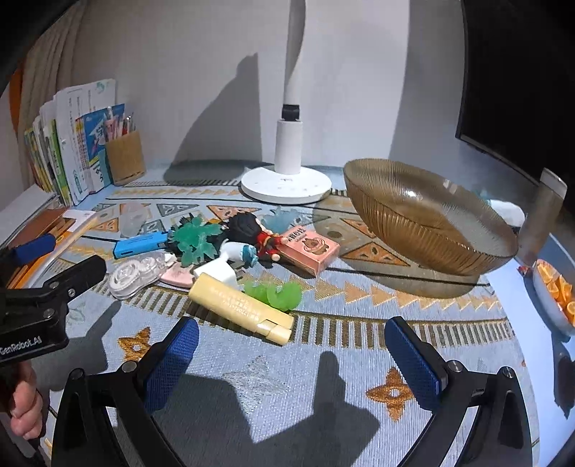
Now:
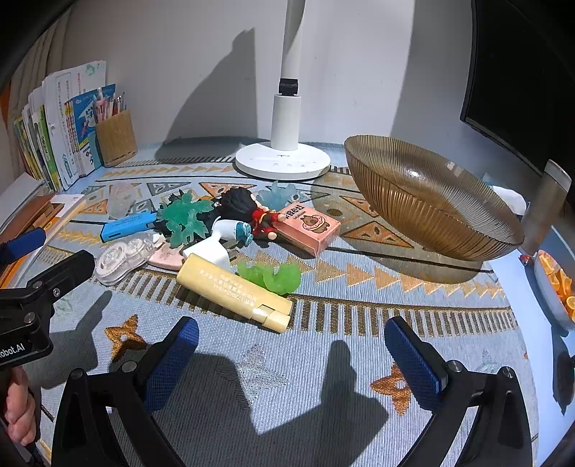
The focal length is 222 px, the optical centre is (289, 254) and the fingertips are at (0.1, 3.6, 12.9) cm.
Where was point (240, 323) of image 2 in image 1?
[246, 336]
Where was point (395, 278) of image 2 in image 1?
[391, 295]
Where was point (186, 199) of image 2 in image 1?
[196, 222]
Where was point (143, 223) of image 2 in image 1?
[154, 243]
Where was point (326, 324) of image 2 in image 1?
[325, 338]
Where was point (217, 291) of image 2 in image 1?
[225, 307]
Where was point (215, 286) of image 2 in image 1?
[223, 302]
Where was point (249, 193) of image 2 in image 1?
[254, 218]
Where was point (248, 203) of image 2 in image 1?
[253, 227]
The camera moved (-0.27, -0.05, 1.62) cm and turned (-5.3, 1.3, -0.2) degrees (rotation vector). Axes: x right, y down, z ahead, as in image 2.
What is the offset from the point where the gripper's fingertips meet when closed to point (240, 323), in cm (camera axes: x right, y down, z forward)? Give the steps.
Match in image 1: (246, 336)
Lens distortion: small
Without the rotation = (246, 336) rotated by (5.3, -1.3, 0.2) degrees = (242, 314)
Parallax in y = 314 - 323 = -9 px, too small to triangulate
Depth ≈ 14.7 cm
Right of the camera ≈ -3.4 cm
Down from the camera ≈ 4.8 cm
Offset = (right, down, depth) - fingertips = (-3.4, 4.8, 14.7) - (0.1, 3.6, 12.9) = (-3.5, 1.2, 1.8) cm
Between the fingers? maybe
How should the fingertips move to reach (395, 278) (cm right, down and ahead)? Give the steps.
Match in image 1: (391, 295)
Lens distortion: small
Without the rotation = (391, 295) rotated by (5.3, -1.3, 0.2) degrees = (384, 274)
Parallax in x = 384 - 395 = -11 px
Pixels from centre = 384 - 289 = 95 px
Depth = (focal length · move right - pixels from centre · move ahead) / parallax = (222 · (-0.27) - 95 · 1.62) / (-11) = (-59.94 - 153.9) / (-11) = -213.84 / (-11) = 19.4 cm
Right of the camera ≈ 10.1 cm
Down from the camera ≈ 2.4 cm
Offset = (right, down, depth) - fingertips = (10.1, 2.4, 19.4) - (0.1, 3.6, 12.9) = (10.0, -1.2, 6.5) cm
Between the fingers? no
